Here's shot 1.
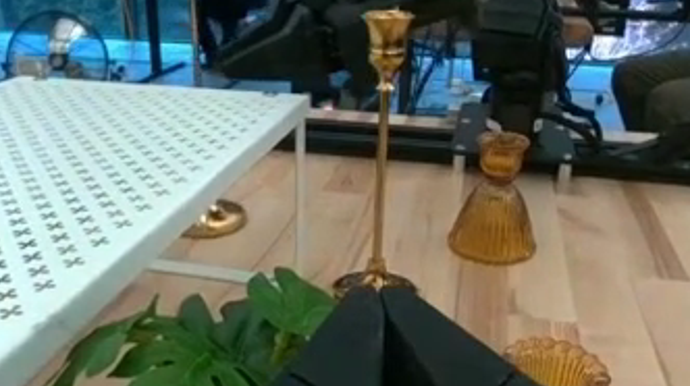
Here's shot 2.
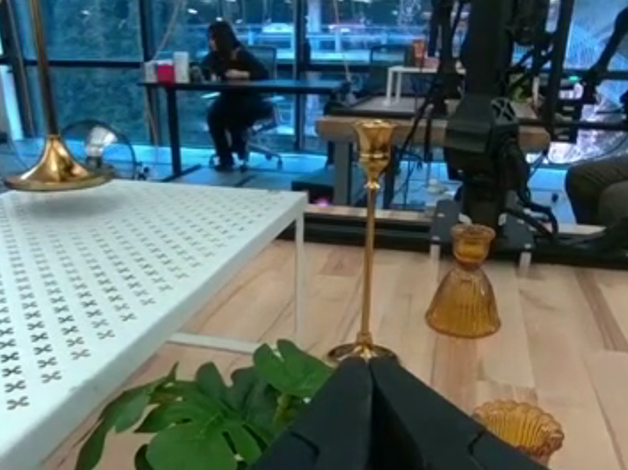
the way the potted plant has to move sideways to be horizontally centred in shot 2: right.
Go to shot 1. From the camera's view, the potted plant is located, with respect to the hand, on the left.
